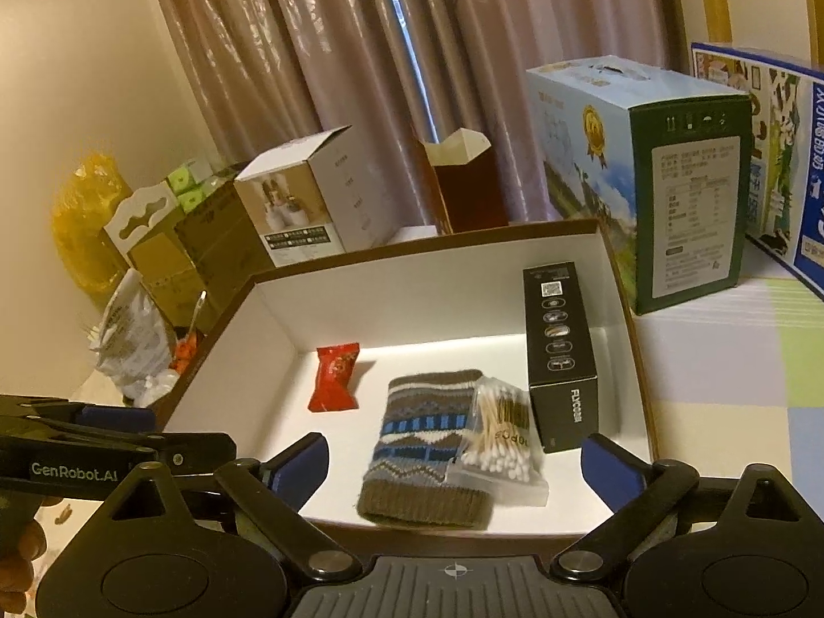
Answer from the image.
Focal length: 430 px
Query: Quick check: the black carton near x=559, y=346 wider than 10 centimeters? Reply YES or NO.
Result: NO
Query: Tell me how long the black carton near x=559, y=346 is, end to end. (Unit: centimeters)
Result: Estimated 14.4 centimeters.
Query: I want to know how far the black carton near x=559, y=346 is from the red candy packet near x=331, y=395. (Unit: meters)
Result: I get 0.225 meters.
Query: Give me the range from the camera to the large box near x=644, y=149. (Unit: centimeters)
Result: It's about 27.6 centimeters away.
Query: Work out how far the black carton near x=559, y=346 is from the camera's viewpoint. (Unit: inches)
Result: It's roughly 10.9 inches from the lens.
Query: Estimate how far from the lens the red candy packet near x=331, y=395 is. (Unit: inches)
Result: Approximately 15.4 inches.
